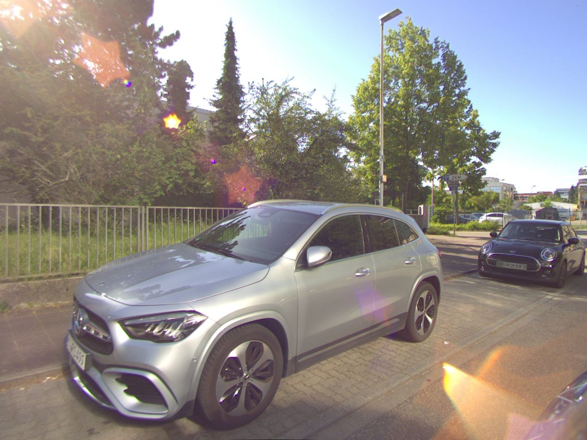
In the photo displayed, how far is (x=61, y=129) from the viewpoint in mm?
8417

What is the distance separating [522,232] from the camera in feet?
34.4

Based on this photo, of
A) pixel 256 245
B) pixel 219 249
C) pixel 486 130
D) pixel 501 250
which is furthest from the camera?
pixel 486 130

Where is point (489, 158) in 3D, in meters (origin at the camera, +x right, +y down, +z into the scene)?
(15.12, -4.55, 28.88)

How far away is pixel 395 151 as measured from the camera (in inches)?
968

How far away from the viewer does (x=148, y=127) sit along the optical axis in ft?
28.8

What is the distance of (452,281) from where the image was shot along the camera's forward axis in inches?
326

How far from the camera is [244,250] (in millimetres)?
4494

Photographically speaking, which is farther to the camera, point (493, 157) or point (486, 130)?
point (493, 157)

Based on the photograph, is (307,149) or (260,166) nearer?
(260,166)

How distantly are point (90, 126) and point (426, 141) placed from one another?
19337mm

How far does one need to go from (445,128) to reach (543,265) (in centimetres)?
1738

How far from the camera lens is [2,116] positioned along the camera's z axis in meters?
7.40

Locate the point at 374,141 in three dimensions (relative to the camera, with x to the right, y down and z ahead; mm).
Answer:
(5359, -4996, 24379)

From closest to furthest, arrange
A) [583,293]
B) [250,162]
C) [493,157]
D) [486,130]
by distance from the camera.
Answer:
[583,293] < [250,162] < [486,130] < [493,157]

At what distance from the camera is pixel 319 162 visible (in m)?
13.5

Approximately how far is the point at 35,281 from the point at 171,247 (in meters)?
2.90

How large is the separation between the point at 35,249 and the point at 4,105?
9.19ft

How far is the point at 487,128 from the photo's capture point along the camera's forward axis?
2807 centimetres

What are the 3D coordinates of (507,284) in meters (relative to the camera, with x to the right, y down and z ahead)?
(4.67, 1.37, 8.24)

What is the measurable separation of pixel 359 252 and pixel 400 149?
871 inches

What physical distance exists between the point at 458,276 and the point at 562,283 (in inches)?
82.4

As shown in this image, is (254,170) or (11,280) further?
(254,170)
